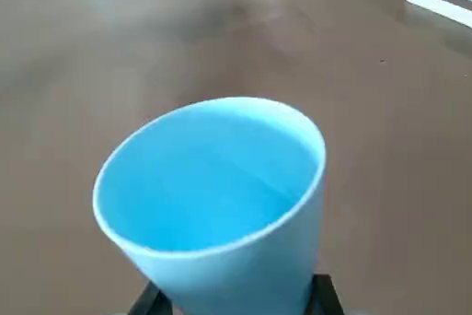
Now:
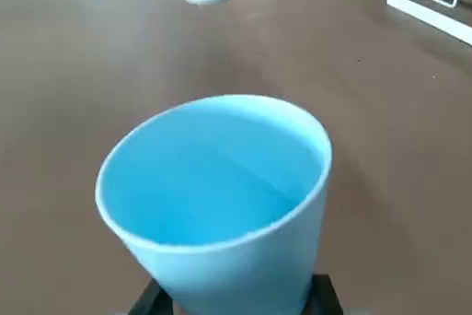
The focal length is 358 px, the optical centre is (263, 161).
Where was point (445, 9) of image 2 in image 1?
[469, 3]
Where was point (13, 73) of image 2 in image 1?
[26, 82]
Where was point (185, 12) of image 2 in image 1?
[196, 15]
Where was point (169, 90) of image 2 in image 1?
[184, 96]
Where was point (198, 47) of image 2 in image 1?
[211, 51]
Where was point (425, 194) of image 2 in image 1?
[466, 203]
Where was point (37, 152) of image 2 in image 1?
[51, 164]
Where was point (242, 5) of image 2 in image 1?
[254, 7]
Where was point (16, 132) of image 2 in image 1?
[30, 143]
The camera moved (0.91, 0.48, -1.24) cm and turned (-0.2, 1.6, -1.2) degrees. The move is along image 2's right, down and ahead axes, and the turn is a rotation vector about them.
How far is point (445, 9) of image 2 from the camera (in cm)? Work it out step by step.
In image 1: (469, 3)
Lens distortion: small
Without the rotation = (469, 3) rotated by (0.2, -1.6, 1.2) degrees = (459, 8)
Shift in x = 459 - 445 = 14 px
Pixels from centre = 459 - 263 = 196 px
Depth = (focal length * move right - pixels from centre * move ahead) / shift = (358 * 0.91 - 196 * (-1.24)) / 14 = (325.78 - (-243.04)) / 14 = 568.82 / 14 = 40.6 cm
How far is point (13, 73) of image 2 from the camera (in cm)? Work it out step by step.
In image 1: (26, 82)
Lens distortion: small
Without the rotation = (26, 82) rotated by (0.2, -1.6, 1.2) degrees = (13, 74)
Shift in y = 74 - 73 = 1 px, too small to triangulate
Depth by eye ~ 43.2 cm
